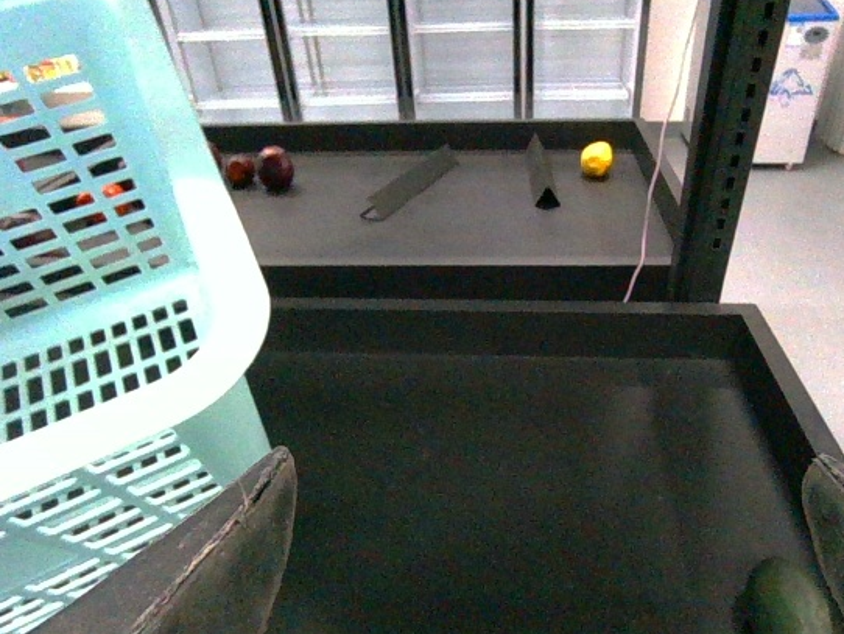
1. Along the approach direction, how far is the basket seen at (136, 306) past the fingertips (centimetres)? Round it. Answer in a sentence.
Depth-wise, along the approach, the basket seen at (136, 306) lies in front of the fingers by 28 cm.
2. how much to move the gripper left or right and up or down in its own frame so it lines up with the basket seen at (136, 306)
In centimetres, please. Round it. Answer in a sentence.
Aligning the claw with the basket seen at (136, 306) in gripper coordinates takes 24 cm left and 11 cm down.
